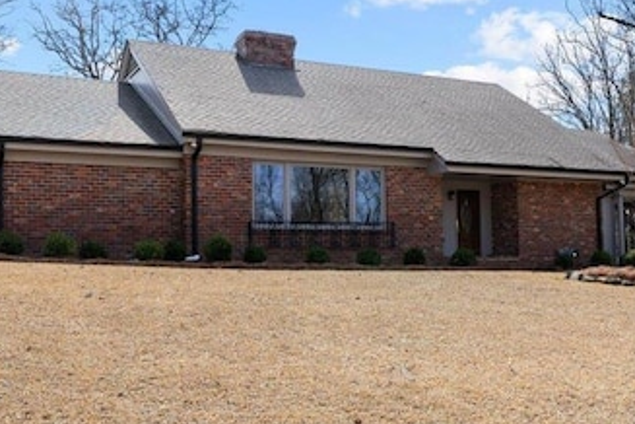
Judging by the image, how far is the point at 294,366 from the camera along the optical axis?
19.9 feet

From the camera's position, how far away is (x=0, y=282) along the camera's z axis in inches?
368

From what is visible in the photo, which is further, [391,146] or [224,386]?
[391,146]

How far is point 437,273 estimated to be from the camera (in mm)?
13291

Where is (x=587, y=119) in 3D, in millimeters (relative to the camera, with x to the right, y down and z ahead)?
(11410, -3898, 32585)

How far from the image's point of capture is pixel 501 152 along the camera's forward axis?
1809cm

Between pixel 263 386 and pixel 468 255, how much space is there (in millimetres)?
11662

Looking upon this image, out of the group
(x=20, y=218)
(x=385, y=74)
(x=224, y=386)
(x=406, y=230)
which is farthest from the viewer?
(x=385, y=74)

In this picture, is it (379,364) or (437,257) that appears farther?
(437,257)

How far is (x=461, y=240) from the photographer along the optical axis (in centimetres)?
1912

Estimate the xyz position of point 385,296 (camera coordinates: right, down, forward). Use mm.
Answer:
(844, 1042, 9675)

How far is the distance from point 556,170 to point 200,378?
1408 cm

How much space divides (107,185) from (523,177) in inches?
366

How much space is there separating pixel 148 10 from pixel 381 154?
1983 cm

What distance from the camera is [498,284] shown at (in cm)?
1152

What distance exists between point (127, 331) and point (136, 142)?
8720mm

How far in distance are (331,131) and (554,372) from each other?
11.0 m

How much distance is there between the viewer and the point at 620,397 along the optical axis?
558 centimetres

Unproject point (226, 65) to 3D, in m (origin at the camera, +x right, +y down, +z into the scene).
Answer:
(-2.23, -3.60, 19.22)

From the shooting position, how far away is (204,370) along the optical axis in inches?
231

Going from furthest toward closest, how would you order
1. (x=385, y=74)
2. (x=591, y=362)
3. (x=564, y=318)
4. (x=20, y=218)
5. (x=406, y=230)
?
(x=385, y=74) → (x=406, y=230) → (x=20, y=218) → (x=564, y=318) → (x=591, y=362)

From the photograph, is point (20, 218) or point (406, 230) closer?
point (20, 218)

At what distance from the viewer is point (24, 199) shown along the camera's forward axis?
14492 millimetres
